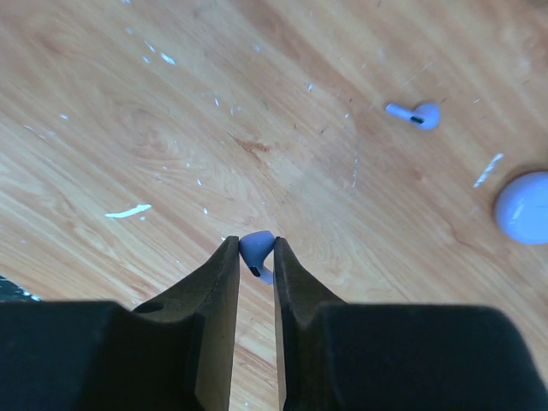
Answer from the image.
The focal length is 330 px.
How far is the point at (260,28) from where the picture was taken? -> Approx. 8 inches
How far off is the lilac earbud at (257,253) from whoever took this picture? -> Approx. 5 inches
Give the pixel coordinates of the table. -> (128,103)
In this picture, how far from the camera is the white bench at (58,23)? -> Not in this picture
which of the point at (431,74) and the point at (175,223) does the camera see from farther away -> The point at (175,223)
